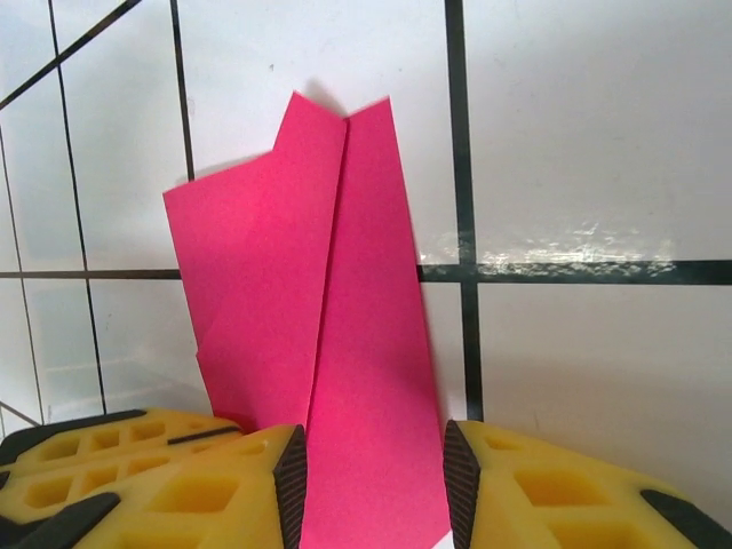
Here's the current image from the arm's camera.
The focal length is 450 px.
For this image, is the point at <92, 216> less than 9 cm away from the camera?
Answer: nope
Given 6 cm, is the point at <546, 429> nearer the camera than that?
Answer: nope
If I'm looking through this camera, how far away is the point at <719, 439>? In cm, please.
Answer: 7.3 cm
